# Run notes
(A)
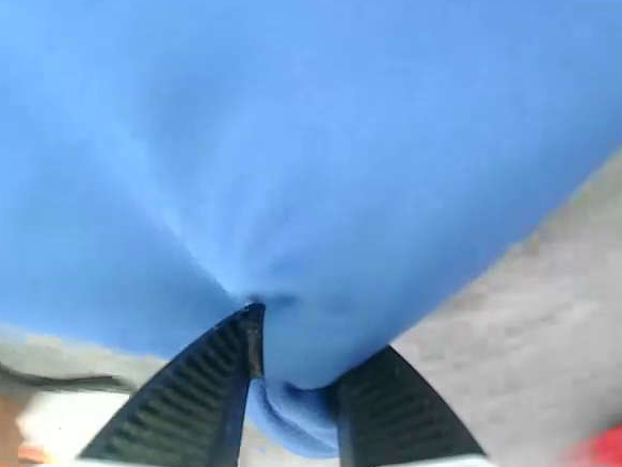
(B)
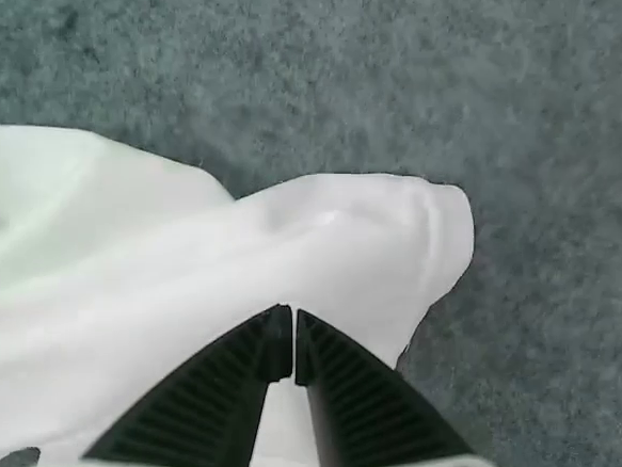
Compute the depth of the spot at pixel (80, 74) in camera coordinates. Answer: About 20.1 cm from the camera.
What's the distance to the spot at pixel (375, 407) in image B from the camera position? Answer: 9.4 cm, roughly.
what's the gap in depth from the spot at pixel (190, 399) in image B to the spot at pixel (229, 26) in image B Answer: Roughly 11.3 cm farther from the camera.
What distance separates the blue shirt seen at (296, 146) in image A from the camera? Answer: Depth: 11.7 cm.
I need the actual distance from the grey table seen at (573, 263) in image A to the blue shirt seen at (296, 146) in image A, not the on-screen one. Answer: Looks like 8.1 cm.
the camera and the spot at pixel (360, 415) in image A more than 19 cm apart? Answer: No.
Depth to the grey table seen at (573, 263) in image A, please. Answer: The depth is 12.9 cm.
